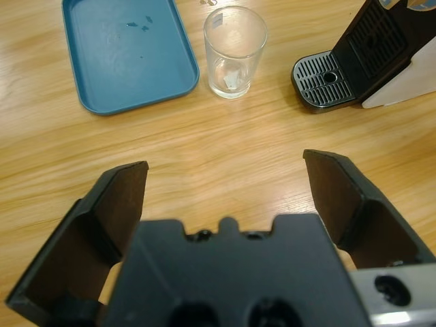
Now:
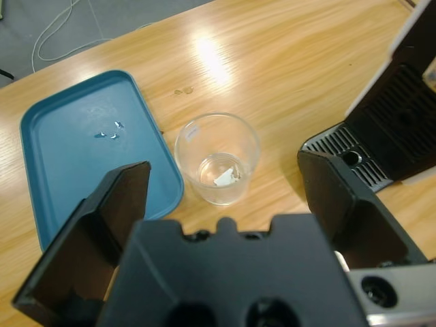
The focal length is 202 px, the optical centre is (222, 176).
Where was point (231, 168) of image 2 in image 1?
[238, 70]
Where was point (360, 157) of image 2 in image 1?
[336, 77]
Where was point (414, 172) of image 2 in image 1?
[370, 89]
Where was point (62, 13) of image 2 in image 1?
out of view
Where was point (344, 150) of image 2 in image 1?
[326, 70]
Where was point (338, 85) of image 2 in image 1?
[336, 27]
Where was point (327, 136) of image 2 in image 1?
[316, 58]
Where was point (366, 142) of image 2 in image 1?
[343, 67]
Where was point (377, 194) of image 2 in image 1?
[342, 112]
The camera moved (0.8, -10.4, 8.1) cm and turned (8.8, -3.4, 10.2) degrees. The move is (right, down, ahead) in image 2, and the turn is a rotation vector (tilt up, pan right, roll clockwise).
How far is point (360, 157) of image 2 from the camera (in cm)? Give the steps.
Same point in image 1: (336, 77)
Lens distortion: small
Without the rotation = (336, 77) rotated by (-8.8, 3.4, -10.2) degrees = (328, 92)
Parallax in y = 92 - 157 = -65 px
Pixels from centre = 92 - 176 = -84 px
Depth = (focal length * move down - pixels from centre * move ahead) / parallax = (202 * (-10.4) - (-84) * 8.1) / (-65) = (-2100.8 - (-680.4)) / (-65) = -1420.4 / (-65) = 21.9 cm
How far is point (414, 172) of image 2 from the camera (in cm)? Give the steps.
Same point in image 1: (370, 89)
Lens distortion: small
Without the rotation = (370, 89) rotated by (-8.8, 3.4, -10.2) degrees = (364, 96)
Parallax in y = 96 - 172 = -76 px
Pixels from centre = 96 - 176 = -80 px
Depth = (focal length * move down - pixels from centre * move ahead) / parallax = (202 * (-10.4) - (-80) * 8.1) / (-76) = (-2100.8 - (-648)) / (-76) = -1452.8 / (-76) = 19.1 cm
